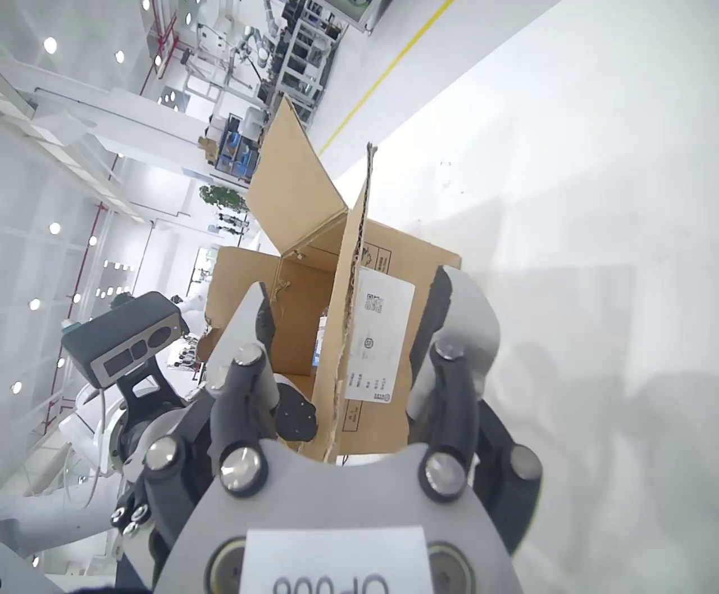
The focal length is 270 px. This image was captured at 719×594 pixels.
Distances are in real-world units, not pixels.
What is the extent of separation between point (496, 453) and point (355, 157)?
2.672m

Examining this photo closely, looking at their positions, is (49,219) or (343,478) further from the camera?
(49,219)

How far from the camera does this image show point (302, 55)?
14.422 feet

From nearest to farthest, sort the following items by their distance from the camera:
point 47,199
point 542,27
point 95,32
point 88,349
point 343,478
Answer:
point 343,478, point 88,349, point 542,27, point 95,32, point 47,199

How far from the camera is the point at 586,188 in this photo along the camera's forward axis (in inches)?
8.54

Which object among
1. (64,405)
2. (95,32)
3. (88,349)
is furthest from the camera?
(64,405)

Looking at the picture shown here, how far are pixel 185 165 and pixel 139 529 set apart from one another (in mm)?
6400

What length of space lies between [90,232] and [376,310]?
8.695m

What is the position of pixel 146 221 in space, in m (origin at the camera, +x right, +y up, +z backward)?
(-4.962, 1.677, -6.625)

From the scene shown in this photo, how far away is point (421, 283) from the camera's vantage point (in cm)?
31.1

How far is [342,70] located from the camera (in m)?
3.626

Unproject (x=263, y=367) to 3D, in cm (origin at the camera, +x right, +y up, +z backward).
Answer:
(-2.6, -2.5, -8.6)

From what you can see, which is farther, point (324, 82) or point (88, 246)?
point (88, 246)

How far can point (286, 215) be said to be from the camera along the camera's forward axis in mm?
378

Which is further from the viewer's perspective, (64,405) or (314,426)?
(64,405)

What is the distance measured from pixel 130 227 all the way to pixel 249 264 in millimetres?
8178

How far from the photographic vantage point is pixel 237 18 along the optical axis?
448.0 cm

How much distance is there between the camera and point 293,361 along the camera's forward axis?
49.1 cm

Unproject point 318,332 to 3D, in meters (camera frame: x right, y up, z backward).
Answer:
(-0.054, -0.085, -0.517)

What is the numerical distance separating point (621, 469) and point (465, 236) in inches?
10.19

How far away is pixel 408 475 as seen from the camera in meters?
0.056

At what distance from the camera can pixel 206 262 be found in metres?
6.850

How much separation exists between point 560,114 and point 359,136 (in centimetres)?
256.0
